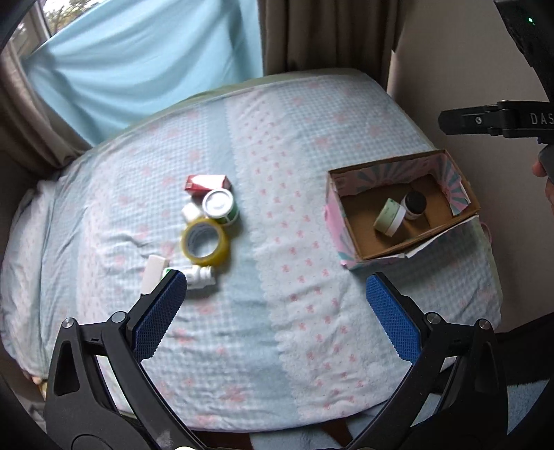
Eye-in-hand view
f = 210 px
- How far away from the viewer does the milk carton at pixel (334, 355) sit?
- Not in the image
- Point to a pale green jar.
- (390, 216)
